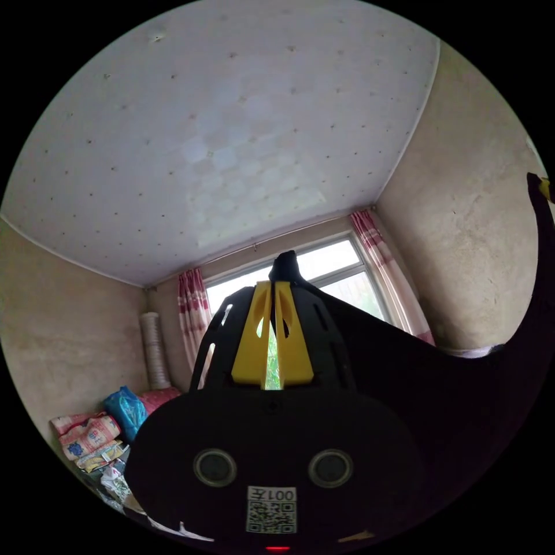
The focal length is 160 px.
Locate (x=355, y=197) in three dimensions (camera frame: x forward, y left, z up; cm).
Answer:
(249.0, -135.6, 149.8)

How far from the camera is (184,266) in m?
2.759

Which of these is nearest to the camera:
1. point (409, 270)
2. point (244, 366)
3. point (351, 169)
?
point (244, 366)

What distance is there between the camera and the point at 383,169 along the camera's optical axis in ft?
6.268

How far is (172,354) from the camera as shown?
2553mm

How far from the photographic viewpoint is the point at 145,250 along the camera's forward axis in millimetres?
1907

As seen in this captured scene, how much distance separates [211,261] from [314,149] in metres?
2.504

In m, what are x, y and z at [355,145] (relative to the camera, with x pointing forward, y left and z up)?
(1.442, -0.925, 1.667)

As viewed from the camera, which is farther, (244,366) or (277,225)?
(277,225)

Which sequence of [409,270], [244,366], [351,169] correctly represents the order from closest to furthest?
1. [244,366]
2. [351,169]
3. [409,270]

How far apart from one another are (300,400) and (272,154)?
1.906 m

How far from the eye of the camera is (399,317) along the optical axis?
2255 mm

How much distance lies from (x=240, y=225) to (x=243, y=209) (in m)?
0.327

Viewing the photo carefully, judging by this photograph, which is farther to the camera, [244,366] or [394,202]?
[394,202]

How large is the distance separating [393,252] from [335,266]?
3.821ft

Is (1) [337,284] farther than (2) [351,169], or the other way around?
(1) [337,284]

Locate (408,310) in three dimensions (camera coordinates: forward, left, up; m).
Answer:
(2.104, -2.062, -0.456)

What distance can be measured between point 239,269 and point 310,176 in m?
1.955

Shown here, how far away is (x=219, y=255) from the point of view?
2889 mm

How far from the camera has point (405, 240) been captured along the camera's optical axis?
228.5 cm

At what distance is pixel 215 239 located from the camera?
242.2cm

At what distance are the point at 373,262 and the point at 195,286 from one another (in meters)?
3.198

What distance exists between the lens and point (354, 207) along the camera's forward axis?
9.134 feet
